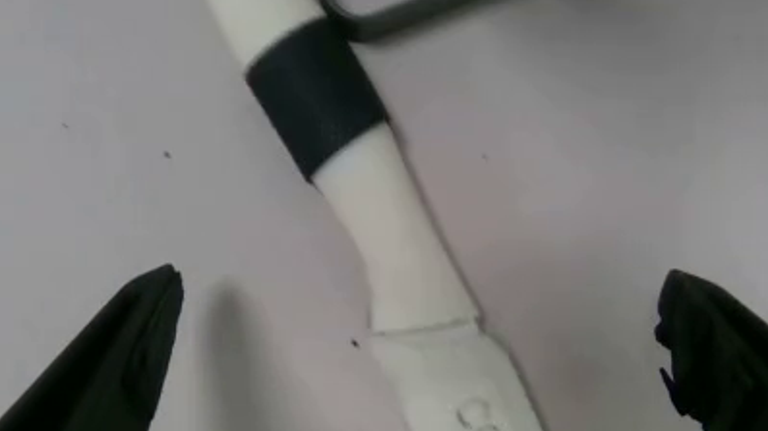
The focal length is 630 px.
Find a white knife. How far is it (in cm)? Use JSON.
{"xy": [472, 420], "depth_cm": 13.5}
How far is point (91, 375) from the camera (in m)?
0.090
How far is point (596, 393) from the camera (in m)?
0.136
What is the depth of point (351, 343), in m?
0.135
